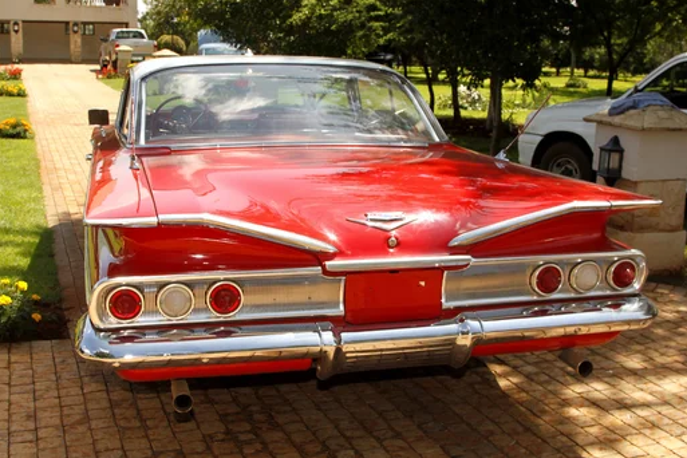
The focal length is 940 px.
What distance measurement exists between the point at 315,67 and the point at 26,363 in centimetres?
238

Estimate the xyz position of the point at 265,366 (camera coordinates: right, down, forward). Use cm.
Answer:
(-30, 53, 367)

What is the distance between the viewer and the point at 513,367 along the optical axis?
17.7 feet

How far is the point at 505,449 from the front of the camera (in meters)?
4.34

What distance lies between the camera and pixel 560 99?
27.3 meters

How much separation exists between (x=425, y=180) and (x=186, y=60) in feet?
6.21

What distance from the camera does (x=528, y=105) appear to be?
20584mm

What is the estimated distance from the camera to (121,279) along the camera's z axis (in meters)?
3.49

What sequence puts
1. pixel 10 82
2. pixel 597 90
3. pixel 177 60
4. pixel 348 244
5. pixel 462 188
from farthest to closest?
pixel 597 90, pixel 10 82, pixel 177 60, pixel 462 188, pixel 348 244

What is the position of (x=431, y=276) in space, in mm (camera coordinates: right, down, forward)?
(353, 190, 3764)

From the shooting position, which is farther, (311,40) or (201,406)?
(311,40)

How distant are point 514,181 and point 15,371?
2.87m

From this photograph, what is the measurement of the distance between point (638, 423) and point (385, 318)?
170cm

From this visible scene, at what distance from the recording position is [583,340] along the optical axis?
414 centimetres

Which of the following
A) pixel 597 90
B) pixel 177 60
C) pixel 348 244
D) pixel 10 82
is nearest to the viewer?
pixel 348 244

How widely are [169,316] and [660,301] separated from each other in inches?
170

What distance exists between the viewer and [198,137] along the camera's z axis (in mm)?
5118

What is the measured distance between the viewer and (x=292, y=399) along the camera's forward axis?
4.91 m

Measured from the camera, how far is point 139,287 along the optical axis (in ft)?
11.6

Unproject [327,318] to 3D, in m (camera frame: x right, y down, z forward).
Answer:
(-0.06, 0.35, 3.73)

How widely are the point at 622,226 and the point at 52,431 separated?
4.68 meters

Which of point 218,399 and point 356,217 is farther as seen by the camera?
point 218,399

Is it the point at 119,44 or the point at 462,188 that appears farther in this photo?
the point at 119,44
